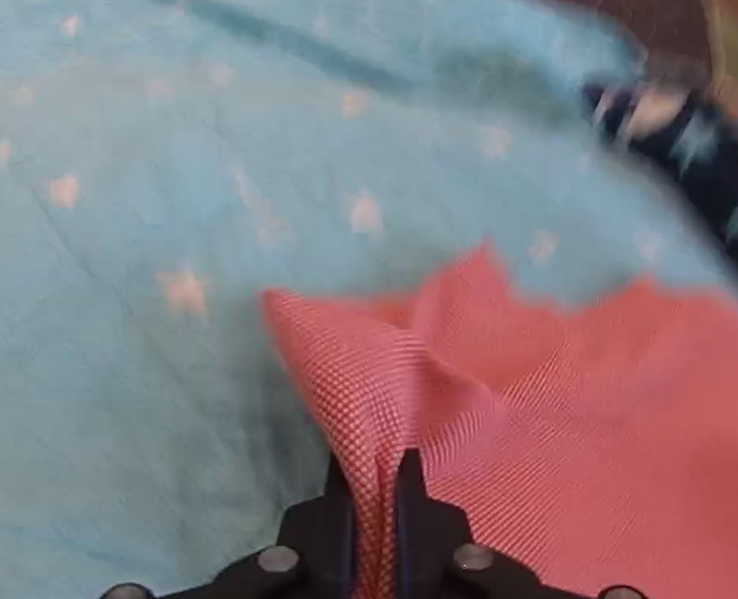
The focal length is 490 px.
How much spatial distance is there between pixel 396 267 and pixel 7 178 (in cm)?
19.8

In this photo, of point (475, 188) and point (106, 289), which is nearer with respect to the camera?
point (106, 289)

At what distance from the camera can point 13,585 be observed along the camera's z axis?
0.086 meters

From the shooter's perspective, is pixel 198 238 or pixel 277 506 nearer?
pixel 277 506

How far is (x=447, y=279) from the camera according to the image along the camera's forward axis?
0.581ft

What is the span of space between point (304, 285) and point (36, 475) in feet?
0.365

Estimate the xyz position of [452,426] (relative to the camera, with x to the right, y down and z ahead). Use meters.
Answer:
(0.023, 0.035, 0.132)

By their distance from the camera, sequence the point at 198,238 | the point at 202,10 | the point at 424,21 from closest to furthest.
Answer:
the point at 198,238
the point at 202,10
the point at 424,21

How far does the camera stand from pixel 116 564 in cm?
9.9

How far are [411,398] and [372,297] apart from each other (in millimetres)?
59

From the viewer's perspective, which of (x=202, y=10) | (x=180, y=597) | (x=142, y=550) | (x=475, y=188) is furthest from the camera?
(x=202, y=10)

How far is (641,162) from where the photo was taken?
42.4 centimetres

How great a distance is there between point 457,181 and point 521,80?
417 millimetres

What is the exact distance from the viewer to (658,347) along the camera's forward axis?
0.618 feet

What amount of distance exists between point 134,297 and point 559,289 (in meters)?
0.180

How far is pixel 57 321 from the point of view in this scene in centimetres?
14.2

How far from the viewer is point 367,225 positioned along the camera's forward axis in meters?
0.209

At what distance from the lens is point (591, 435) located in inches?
5.97

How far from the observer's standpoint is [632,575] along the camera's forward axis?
11.8 centimetres

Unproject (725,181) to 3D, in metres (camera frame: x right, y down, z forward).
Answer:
(0.287, -0.103, 0.314)

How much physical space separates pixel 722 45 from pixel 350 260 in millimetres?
1255

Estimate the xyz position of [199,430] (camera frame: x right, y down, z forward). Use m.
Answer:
(-0.049, 0.037, 0.130)

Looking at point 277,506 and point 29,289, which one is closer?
point 277,506
